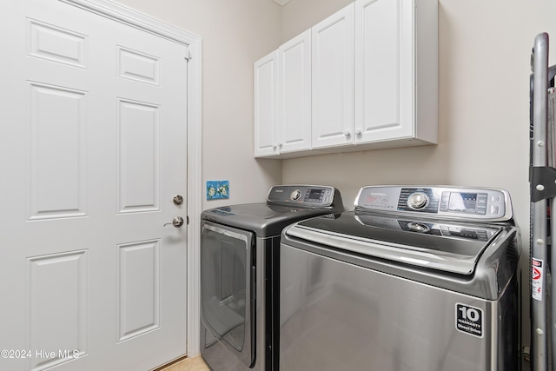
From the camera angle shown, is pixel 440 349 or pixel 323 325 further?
pixel 323 325

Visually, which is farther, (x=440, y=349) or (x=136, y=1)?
(x=136, y=1)

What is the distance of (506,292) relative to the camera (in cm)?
72

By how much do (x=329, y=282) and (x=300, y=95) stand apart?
4.06 ft

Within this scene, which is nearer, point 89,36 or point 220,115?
point 89,36

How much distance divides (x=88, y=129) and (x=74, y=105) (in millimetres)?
136

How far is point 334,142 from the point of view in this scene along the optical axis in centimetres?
156

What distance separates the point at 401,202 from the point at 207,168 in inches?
51.4

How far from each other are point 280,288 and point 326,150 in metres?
0.95

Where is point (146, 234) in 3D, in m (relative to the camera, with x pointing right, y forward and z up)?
(-0.83, 1.62, -0.31)

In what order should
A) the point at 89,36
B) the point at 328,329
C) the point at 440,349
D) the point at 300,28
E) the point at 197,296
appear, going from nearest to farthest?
the point at 440,349 < the point at 328,329 < the point at 89,36 < the point at 197,296 < the point at 300,28

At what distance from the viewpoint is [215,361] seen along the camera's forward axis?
5.32 feet

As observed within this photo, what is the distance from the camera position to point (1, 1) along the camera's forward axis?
3.90ft

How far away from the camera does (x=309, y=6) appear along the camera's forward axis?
2104 millimetres

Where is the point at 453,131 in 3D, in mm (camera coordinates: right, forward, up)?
(951, 1385, 291)

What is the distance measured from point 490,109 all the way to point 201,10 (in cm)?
192

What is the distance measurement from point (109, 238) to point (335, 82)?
1.61 metres

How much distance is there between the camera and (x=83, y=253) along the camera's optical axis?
1.41 metres

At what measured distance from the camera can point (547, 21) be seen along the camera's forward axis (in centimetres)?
111

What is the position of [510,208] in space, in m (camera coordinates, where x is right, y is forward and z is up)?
(0.96, 1.06, -0.10)

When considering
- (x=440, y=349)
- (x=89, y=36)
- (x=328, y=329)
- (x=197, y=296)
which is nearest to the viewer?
(x=440, y=349)

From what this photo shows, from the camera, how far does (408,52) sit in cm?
123

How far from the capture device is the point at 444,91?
4.64 ft
